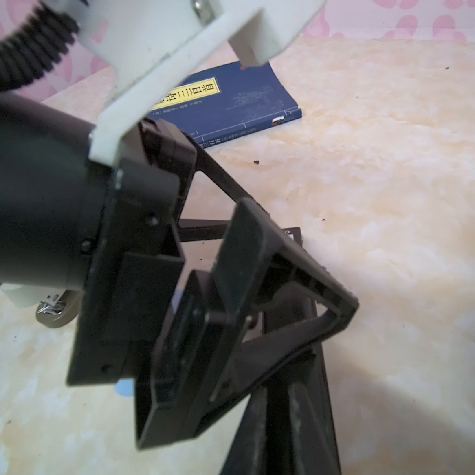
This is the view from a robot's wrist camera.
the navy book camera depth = 13.4 in
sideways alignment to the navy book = left 2.0 in
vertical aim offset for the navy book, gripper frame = up 3.3 in
